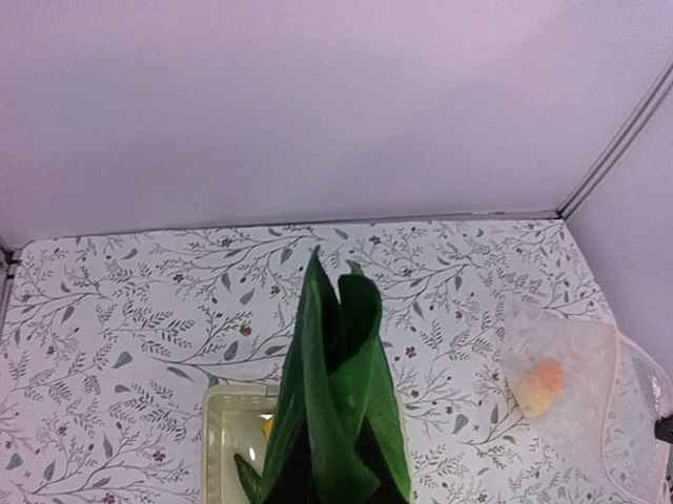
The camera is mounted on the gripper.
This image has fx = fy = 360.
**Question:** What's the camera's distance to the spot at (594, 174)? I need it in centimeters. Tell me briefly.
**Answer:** The depth of the spot at (594, 174) is 65.0 centimetres.

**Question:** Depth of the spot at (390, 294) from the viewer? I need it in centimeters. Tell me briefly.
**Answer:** The spot at (390, 294) sits 53.2 centimetres from the camera.

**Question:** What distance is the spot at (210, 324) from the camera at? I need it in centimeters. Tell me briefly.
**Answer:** The spot at (210, 324) sits 45.4 centimetres from the camera.

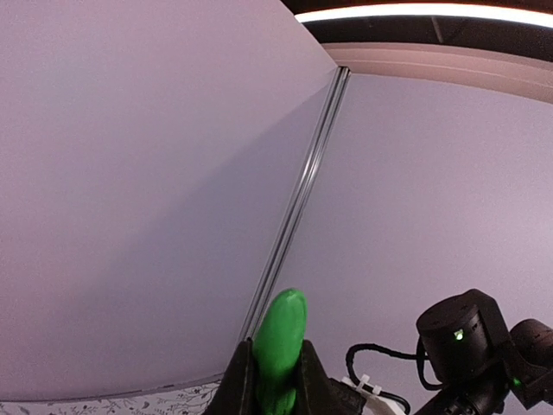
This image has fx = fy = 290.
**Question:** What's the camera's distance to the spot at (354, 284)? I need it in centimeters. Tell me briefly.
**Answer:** The depth of the spot at (354, 284) is 64.1 centimetres.

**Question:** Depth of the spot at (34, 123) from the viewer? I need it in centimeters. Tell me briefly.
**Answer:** The spot at (34, 123) sits 31.4 centimetres from the camera.

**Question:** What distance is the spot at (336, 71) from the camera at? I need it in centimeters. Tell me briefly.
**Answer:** The spot at (336, 71) sits 76.8 centimetres from the camera.

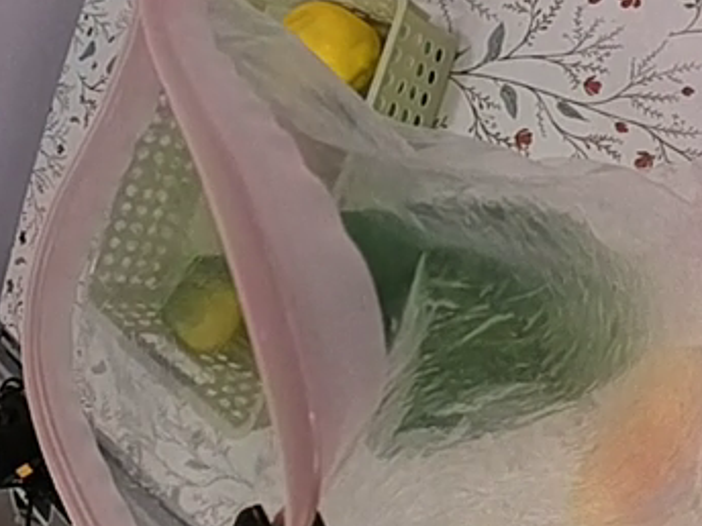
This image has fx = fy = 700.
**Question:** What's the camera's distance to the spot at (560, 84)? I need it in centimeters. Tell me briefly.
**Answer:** The depth of the spot at (560, 84) is 39.7 centimetres.

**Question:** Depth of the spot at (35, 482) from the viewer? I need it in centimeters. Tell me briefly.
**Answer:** The spot at (35, 482) sits 65.8 centimetres from the camera.

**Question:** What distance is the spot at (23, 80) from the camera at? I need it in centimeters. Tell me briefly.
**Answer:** The spot at (23, 80) sits 75.8 centimetres from the camera.

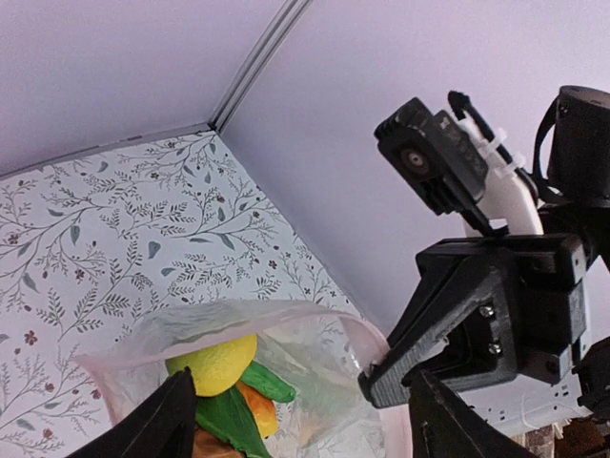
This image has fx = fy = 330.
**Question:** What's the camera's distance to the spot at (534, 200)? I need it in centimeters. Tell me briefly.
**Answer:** The depth of the spot at (534, 200) is 13.3 centimetres.

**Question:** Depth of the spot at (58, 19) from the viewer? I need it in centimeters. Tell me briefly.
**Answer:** The spot at (58, 19) sits 24.8 centimetres from the camera.

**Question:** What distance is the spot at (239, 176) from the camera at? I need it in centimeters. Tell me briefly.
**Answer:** The spot at (239, 176) sits 64.4 centimetres from the camera.

